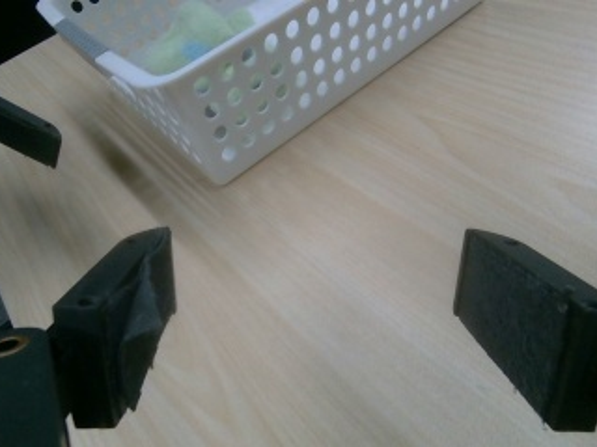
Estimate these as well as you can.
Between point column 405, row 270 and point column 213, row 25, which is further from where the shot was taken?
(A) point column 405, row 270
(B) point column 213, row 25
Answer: B
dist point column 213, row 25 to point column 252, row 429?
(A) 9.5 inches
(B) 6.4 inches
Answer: A
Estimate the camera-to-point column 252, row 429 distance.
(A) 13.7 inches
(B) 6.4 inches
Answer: B
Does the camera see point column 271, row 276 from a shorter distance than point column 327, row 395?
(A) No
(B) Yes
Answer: A
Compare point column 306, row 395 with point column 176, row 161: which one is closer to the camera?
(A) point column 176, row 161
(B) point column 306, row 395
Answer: B
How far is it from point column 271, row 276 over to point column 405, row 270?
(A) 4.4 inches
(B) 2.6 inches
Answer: B
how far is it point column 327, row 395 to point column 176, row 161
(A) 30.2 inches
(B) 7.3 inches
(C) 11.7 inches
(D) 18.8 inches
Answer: B
